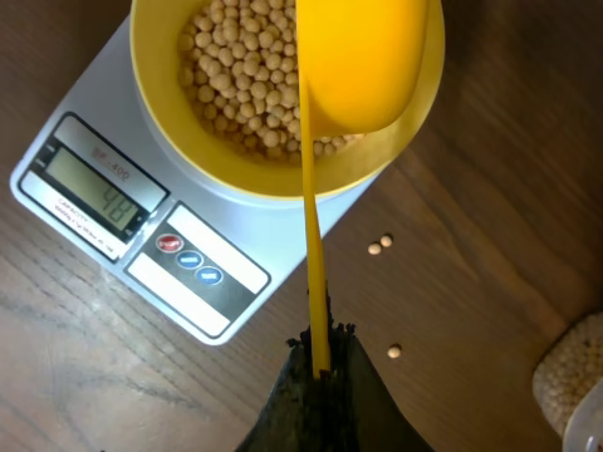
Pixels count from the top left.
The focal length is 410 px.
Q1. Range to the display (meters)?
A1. Approximately 0.221 m.

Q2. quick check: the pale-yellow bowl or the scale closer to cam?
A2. The pale-yellow bowl.

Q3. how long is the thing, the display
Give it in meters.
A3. Approximately 0.051 m.

